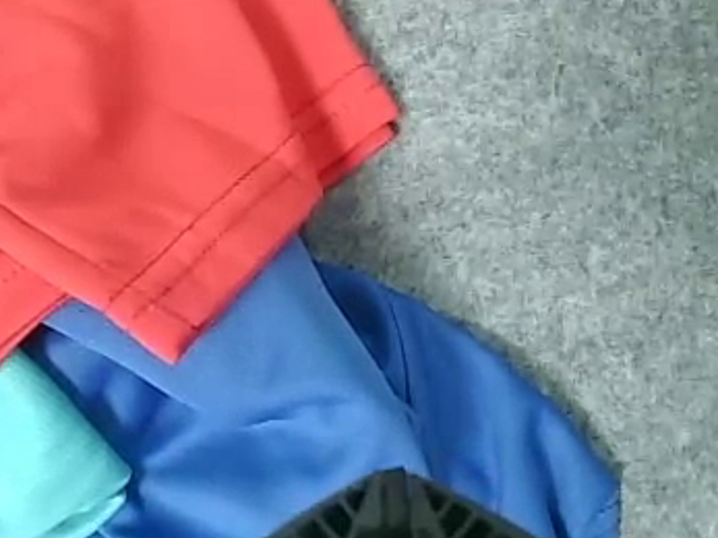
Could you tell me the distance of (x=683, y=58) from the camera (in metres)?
0.259

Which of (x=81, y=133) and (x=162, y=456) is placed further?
(x=162, y=456)

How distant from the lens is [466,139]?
0.272m

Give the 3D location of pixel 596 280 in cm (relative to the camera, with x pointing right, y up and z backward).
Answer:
(6.8, -0.3, -26.1)

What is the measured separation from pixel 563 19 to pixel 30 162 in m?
0.147

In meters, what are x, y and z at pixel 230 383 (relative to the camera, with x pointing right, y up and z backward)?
(-0.029, -0.027, -0.218)

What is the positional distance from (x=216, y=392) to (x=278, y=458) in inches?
1.50

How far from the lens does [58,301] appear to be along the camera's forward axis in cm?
20.9

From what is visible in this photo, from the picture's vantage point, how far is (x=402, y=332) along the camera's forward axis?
0.257 meters

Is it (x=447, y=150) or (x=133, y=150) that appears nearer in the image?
(x=133, y=150)

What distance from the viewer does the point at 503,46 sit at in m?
0.271

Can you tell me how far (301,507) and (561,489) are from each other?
0.232 feet

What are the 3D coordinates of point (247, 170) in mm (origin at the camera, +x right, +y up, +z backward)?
(-27, 24, -238)

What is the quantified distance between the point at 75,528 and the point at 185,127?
4.72 inches

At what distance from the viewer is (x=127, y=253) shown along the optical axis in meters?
0.209

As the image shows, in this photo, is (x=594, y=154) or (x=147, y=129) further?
(x=594, y=154)

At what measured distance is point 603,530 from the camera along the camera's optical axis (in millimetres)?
251

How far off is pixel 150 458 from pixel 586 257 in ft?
0.452

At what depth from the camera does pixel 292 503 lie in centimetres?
23.9

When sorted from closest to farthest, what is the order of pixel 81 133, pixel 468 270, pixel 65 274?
pixel 65 274
pixel 81 133
pixel 468 270

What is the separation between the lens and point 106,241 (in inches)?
8.23

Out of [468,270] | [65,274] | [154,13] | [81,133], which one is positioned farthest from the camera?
[468,270]

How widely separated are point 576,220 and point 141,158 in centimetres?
11.8
